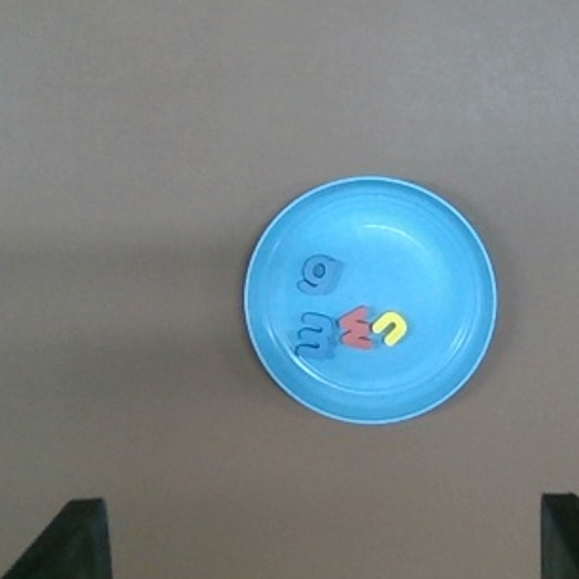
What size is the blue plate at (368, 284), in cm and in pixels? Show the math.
Actual span ≈ 19.7 cm
Edges: (245, 300), (496, 300)
Span in the image = 496 - 245 = 251 px
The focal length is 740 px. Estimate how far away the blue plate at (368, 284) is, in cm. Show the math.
Depth = focal length × actual span / span in the image = 740 × 19.7 / 251 = 58.1 cm
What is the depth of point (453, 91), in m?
0.573
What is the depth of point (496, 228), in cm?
58.5
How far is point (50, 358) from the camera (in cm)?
60.7
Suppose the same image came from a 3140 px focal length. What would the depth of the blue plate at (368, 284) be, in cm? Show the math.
Depth = focal length × actual span / span in the image = 3140 × 19.7 / 251 = 246.4 cm
